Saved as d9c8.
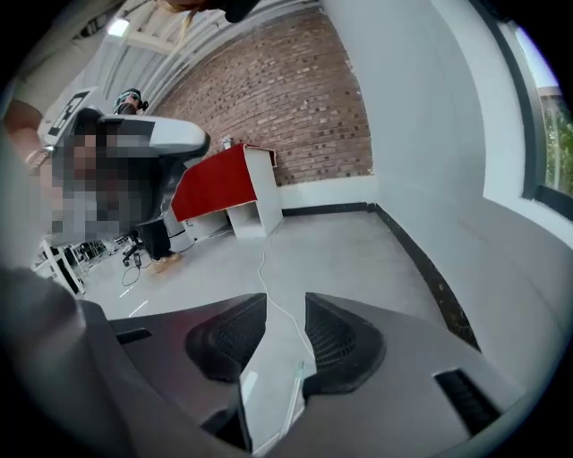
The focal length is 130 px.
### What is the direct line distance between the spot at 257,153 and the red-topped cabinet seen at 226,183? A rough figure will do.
14 inches

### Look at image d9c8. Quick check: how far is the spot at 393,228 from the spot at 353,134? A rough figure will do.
35 inches

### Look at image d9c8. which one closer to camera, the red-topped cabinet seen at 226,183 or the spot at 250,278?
the spot at 250,278

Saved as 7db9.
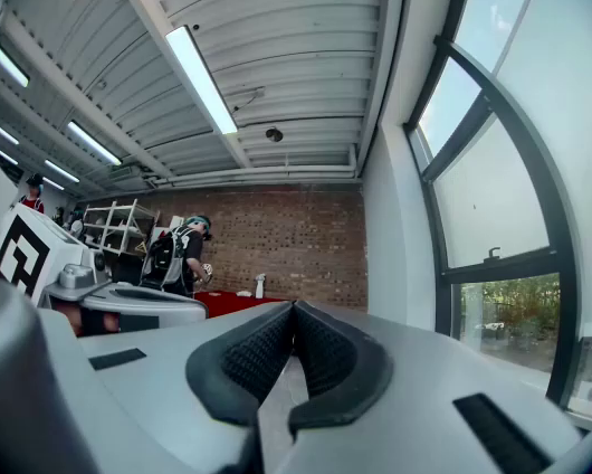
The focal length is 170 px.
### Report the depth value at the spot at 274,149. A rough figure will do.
93 inches

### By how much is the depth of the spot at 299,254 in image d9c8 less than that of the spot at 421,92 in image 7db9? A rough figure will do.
8 inches

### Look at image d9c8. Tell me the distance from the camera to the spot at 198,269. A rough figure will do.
32 inches

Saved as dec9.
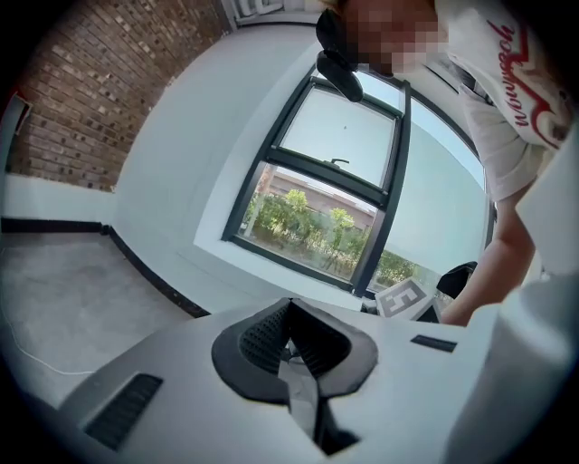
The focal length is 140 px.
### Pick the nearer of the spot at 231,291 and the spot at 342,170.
the spot at 231,291

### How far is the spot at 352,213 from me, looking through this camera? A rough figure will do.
34 inches

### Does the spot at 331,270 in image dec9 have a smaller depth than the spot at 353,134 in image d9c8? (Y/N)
Y

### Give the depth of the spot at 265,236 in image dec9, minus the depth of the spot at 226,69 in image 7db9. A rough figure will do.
-10 inches

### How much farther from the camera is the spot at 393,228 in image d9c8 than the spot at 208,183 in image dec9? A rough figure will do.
7 inches

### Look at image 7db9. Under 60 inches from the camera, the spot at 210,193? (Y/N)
N

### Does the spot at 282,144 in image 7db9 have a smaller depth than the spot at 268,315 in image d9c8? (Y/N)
N

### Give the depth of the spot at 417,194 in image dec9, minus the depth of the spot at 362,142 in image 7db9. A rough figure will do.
-41 inches

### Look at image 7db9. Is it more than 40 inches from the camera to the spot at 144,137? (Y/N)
Y

